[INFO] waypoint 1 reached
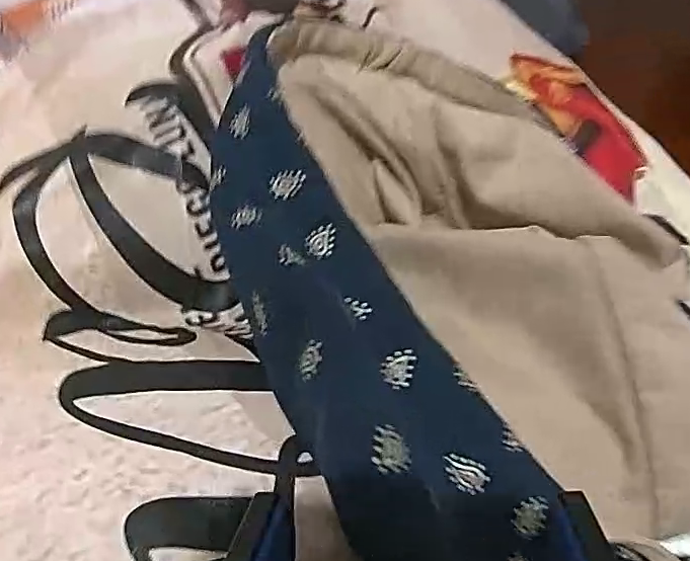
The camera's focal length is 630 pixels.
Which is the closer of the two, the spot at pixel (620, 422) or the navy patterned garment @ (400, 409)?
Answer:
navy patterned garment @ (400, 409)
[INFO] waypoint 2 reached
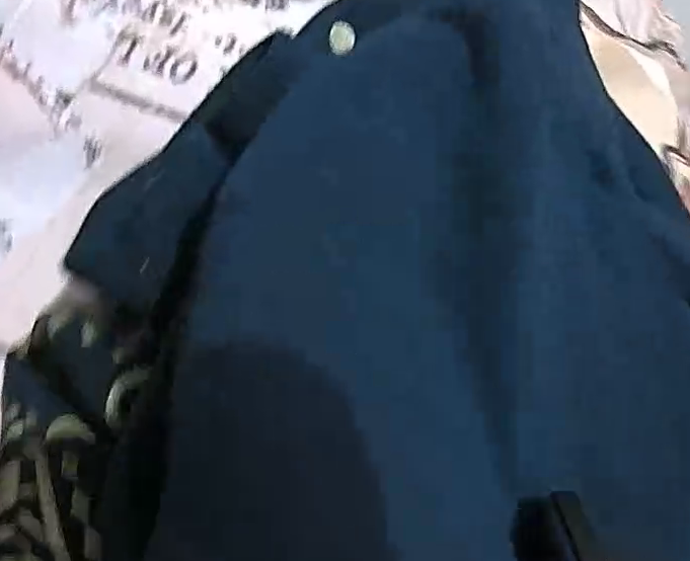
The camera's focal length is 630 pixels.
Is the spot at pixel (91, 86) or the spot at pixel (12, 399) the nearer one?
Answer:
spot at pixel (12, 399)
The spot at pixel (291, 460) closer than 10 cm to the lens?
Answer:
yes
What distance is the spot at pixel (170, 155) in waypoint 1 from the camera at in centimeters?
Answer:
23.3
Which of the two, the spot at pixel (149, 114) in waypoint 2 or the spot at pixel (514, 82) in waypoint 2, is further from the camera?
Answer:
spot at pixel (149, 114) in waypoint 2
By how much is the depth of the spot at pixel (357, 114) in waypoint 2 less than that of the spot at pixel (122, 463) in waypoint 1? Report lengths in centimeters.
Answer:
3.9
